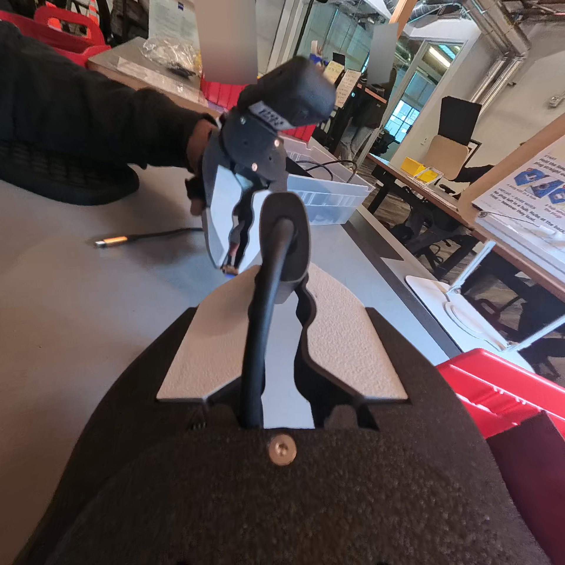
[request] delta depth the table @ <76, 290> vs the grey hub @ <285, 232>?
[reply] 126 millimeters
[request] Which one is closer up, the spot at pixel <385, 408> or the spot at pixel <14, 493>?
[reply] the spot at pixel <385, 408>
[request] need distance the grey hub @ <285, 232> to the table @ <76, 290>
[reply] 220 millimeters
